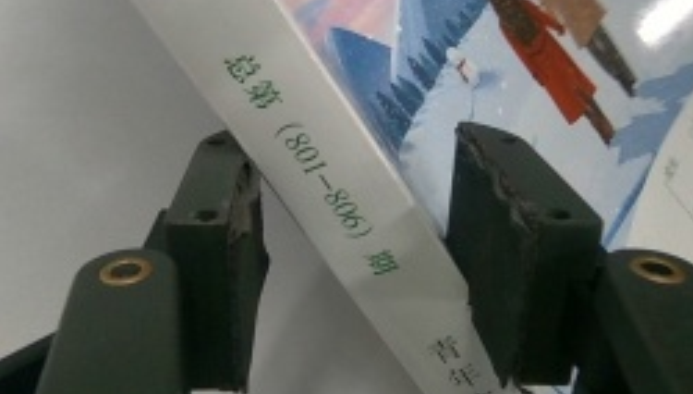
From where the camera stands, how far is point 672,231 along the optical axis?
0.600ft

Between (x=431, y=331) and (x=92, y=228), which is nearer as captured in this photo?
(x=431, y=331)

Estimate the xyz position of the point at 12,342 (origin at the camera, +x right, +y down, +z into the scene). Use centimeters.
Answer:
(-7.4, 3.2, 13.0)

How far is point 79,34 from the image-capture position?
0.18m

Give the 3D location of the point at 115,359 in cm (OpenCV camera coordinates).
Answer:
(-2.2, 1.6, 5.7)

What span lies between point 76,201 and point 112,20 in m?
0.07

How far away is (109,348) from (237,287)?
0.069 ft

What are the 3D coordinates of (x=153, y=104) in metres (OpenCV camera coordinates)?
(-0.057, -0.027, 0.174)

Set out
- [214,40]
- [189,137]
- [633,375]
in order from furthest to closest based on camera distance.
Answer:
[189,137] → [214,40] → [633,375]

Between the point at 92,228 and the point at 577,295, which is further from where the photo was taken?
the point at 92,228

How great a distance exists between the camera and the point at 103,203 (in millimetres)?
153

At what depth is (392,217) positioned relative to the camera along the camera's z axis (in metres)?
0.09

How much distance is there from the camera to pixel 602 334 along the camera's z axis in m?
0.07

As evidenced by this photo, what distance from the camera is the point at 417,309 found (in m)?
0.10

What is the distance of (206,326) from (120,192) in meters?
0.09

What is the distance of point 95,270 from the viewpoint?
0.07 m

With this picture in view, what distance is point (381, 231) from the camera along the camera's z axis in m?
0.09

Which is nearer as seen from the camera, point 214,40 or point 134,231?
point 214,40

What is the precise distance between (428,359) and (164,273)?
0.161 feet

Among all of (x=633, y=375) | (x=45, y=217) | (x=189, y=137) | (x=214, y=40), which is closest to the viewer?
(x=633, y=375)

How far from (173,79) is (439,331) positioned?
12.1 centimetres

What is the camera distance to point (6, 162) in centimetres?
15.4

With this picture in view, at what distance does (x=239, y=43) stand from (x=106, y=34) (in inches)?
4.82
